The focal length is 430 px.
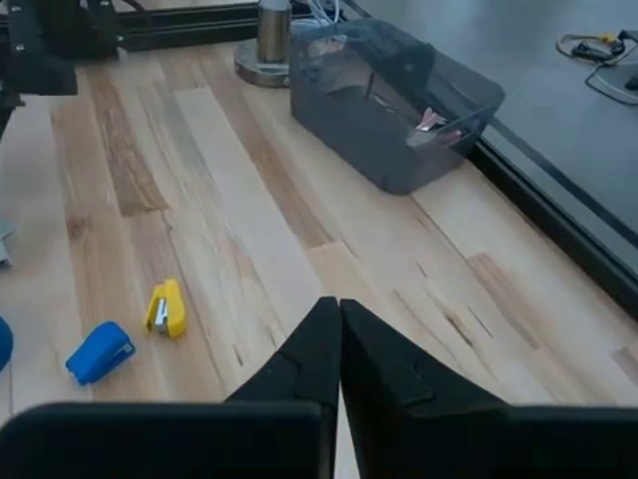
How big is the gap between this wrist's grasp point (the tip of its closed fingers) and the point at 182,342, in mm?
219

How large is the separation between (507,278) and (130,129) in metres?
0.392

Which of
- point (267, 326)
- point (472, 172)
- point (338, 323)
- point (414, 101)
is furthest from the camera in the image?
point (414, 101)

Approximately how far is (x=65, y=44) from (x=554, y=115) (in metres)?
2.457

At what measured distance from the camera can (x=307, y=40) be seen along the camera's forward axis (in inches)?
18.76

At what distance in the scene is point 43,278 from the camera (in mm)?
313

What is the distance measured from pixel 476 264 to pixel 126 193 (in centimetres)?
31.6

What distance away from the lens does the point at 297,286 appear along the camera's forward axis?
34.2cm

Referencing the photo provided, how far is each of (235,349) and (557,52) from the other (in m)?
3.323

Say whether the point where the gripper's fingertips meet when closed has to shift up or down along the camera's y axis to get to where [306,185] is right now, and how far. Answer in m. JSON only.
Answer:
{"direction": "up", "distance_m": 0.071}

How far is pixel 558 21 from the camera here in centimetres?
325.3

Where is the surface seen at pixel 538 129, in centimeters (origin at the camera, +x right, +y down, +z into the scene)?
(111.4, -55.6, 224.5)

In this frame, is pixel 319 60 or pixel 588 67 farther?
pixel 588 67

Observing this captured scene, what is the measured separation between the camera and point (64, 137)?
0.422m

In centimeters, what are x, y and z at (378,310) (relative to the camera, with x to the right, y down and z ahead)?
(4.5, 5.5, 33.7)

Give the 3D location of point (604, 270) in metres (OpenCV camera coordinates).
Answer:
(0.245, 0.027, 0.383)

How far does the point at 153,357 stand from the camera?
0.287m

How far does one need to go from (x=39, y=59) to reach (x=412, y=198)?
13.09 inches

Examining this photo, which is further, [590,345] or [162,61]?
[162,61]

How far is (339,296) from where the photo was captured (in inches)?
13.45

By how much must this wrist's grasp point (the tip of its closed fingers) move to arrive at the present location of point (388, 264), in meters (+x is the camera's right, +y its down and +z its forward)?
(0.053, 0.002, 0.260)

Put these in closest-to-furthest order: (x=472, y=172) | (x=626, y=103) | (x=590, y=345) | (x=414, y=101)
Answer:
(x=590, y=345), (x=472, y=172), (x=414, y=101), (x=626, y=103)

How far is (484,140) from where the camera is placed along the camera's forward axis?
475 mm

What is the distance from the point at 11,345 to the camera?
0.275m

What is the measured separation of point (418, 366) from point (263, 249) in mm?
298

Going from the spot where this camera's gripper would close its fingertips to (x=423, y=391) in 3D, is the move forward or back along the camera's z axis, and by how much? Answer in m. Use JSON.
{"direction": "back", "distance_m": 0.047}

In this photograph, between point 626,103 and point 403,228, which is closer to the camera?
point 403,228
